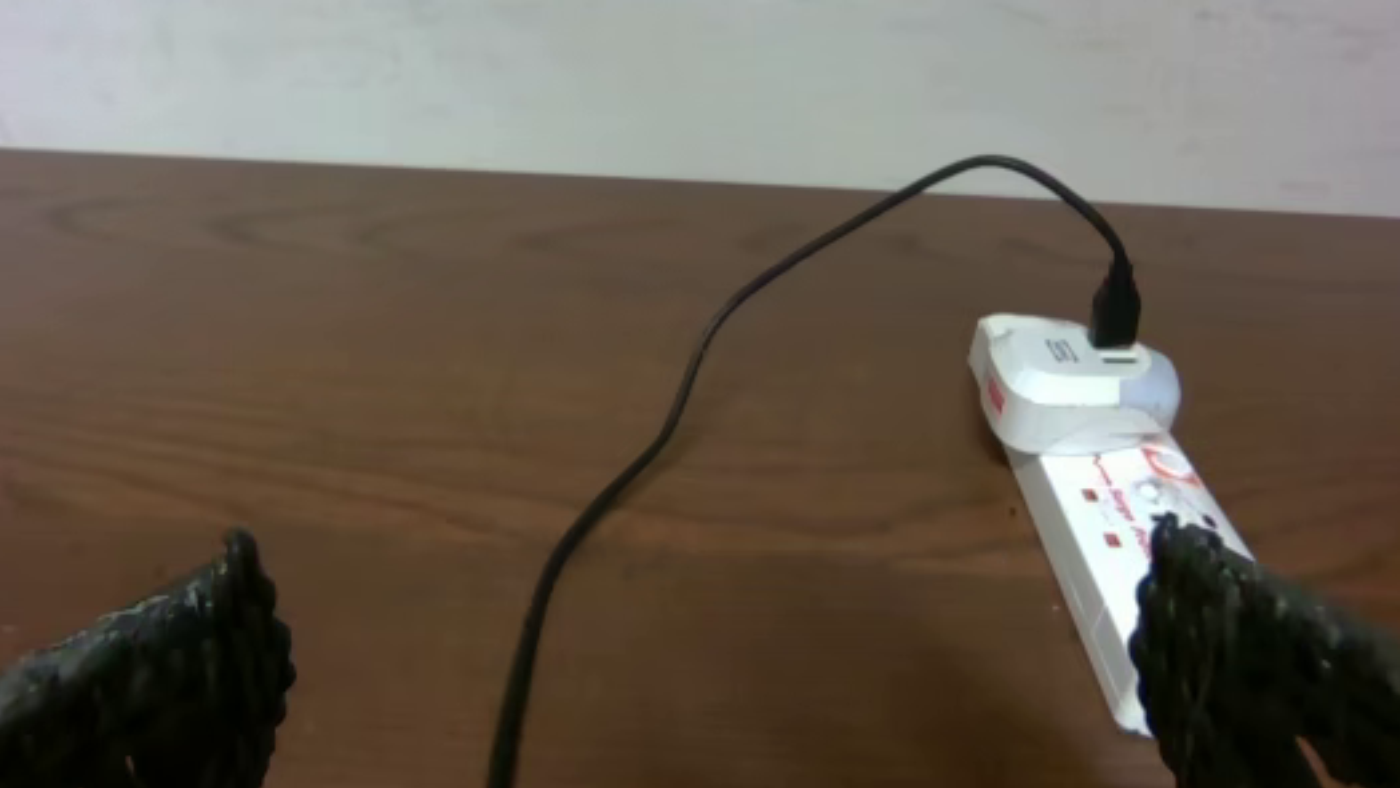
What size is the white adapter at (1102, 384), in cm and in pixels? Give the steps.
Physical span ≈ 6.9 cm
Endpoints: (984, 384), (1176, 384)
Span in the image = 1176 - 984 = 192 px
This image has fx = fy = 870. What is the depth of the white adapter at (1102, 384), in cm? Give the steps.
Depth = focal length × physical span / span in the image = 870 × 6.9 / 192 = 31.3 cm
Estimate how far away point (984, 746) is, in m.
0.26
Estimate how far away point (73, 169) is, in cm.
62.0
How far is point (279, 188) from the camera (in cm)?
59.4
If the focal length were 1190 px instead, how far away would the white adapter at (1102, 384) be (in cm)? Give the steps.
Depth = focal length × physical span / span in the image = 1190 × 6.9 / 192 = 42.8 cm
